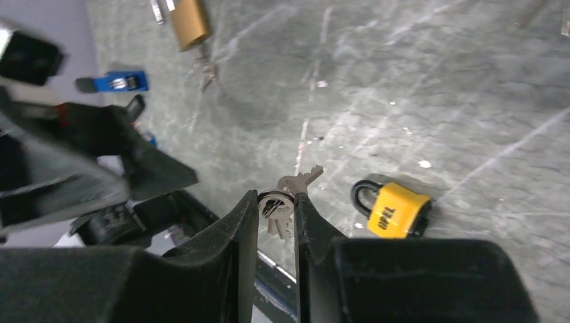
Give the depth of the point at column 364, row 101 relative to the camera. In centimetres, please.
About 24.6 centimetres
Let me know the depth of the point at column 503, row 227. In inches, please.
About 8.2 inches
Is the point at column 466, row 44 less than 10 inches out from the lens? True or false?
True
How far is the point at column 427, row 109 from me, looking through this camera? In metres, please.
About 0.217 metres
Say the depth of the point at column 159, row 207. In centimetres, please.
About 49.0 centimetres
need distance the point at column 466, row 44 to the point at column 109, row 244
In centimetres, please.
About 47.5 centimetres
